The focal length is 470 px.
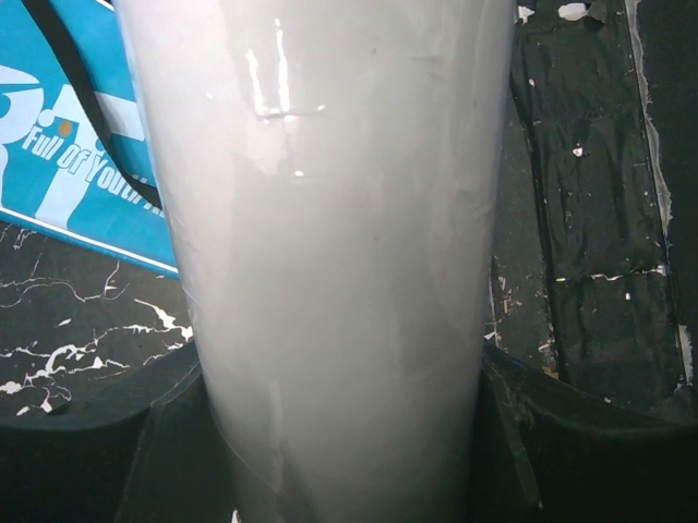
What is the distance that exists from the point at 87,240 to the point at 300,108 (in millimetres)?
304

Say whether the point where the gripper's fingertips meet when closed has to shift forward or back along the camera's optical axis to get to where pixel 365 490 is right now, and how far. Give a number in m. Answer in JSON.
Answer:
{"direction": "back", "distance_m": 0.066}

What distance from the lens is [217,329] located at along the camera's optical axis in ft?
0.253

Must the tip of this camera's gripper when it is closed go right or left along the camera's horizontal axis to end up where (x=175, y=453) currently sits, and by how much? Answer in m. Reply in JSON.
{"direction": "left", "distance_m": 0.030}

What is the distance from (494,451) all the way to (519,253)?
8.59 inches

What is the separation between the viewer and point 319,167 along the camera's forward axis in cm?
6.4

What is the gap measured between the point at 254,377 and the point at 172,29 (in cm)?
5.2

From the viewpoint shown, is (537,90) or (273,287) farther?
(537,90)

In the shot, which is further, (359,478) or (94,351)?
(94,351)

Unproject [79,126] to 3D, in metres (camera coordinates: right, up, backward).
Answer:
(-0.192, 0.096, -0.338)

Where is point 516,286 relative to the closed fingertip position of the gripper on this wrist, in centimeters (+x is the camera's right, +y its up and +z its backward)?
(10.1, 0.4, -13.5)

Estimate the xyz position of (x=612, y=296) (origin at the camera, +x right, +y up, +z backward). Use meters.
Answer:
(0.152, -0.021, -0.270)

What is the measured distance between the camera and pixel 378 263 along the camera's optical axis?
0.069m

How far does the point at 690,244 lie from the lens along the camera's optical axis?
0.261 m

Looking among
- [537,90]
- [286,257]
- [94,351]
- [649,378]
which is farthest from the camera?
[94,351]

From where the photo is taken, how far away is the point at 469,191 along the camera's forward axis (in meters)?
0.072

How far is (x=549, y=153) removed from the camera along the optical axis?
0.288m

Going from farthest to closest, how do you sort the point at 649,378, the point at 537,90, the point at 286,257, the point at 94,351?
the point at 94,351
the point at 537,90
the point at 649,378
the point at 286,257

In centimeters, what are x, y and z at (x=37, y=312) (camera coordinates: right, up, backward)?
(-22.3, -3.6, -33.8)

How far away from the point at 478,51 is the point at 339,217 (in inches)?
1.19

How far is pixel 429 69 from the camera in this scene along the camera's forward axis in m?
0.063

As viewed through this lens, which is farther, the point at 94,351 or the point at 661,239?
the point at 94,351

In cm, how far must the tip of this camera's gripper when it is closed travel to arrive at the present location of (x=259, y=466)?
6.9

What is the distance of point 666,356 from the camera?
0.259 meters

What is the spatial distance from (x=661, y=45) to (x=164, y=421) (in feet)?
1.092

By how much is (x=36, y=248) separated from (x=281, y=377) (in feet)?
1.137

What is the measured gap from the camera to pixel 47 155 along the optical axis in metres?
0.337
